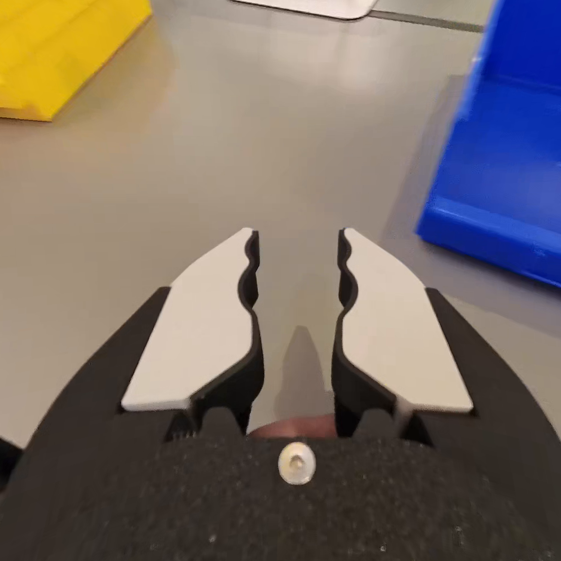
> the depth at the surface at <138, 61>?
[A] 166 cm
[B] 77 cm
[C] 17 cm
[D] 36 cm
[D]
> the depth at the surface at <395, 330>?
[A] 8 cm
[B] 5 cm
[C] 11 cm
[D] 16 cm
[A]
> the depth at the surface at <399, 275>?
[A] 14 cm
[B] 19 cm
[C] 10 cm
[C]
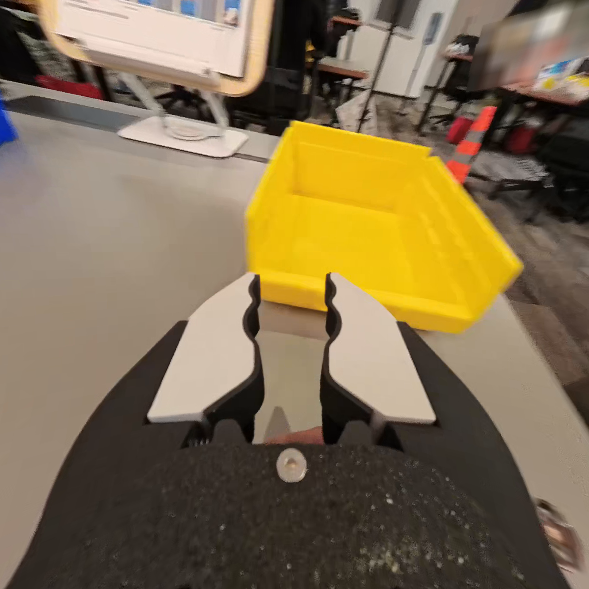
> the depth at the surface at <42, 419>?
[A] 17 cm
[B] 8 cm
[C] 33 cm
[A]
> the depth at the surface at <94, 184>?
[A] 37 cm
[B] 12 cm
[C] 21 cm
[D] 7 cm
[A]
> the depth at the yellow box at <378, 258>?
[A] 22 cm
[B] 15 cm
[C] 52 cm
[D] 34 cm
[D]
